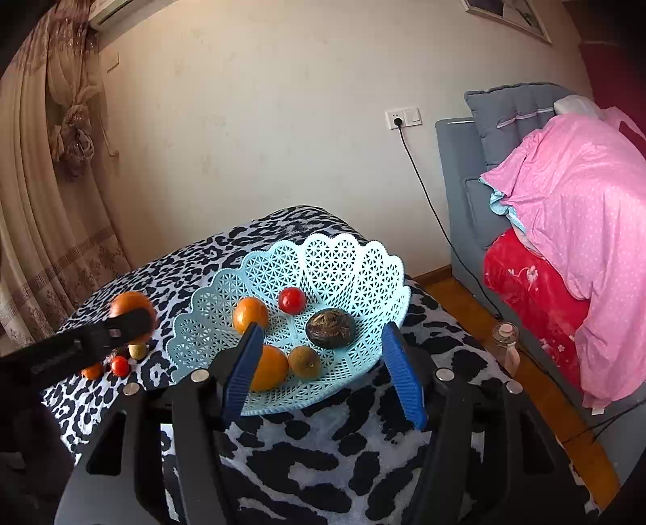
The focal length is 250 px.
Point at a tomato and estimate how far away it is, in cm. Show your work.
Pixel: (292, 299)
Endpoints: (277, 301), (306, 301)
Size in the image = 306 - 277 = 29 px
Actual size: about 3.0 cm
Depth = focal length * actual size / size in the image = 250 * 3.0 / 29 = 25.9 cm
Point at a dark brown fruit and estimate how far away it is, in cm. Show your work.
Pixel: (330, 327)
Endpoints: (305, 328), (355, 328)
Size in the image = 355 - 305 = 50 px
Actual size: about 4.2 cm
Depth = focal length * actual size / size in the image = 250 * 4.2 / 50 = 21.0 cm
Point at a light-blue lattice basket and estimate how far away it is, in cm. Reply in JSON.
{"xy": [337, 272], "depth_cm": 27.1}
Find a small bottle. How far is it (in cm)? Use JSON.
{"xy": [501, 345], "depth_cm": 66.1}
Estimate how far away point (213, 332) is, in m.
0.23
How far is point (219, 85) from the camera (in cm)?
80.6
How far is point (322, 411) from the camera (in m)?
0.15
